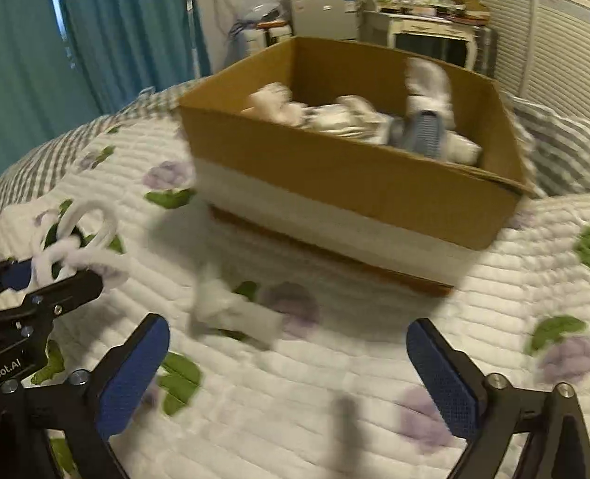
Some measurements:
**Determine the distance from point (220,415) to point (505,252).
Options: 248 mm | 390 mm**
248 mm

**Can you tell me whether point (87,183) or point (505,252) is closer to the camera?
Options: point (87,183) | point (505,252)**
point (505,252)

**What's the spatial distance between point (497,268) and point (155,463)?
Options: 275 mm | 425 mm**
275 mm

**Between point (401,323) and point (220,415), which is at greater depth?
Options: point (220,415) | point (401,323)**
point (401,323)

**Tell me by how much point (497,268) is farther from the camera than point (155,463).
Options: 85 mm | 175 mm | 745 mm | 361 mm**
85 mm

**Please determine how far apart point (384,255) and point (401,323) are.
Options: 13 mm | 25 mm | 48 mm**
48 mm

